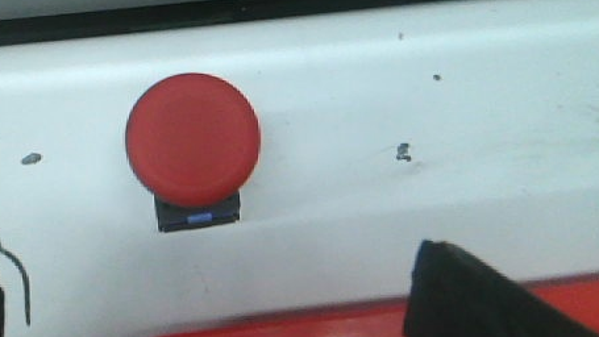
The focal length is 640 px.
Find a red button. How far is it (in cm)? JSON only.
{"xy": [192, 128], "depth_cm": 18.3}
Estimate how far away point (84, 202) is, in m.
0.24
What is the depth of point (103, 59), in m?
0.27
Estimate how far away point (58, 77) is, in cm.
26.2
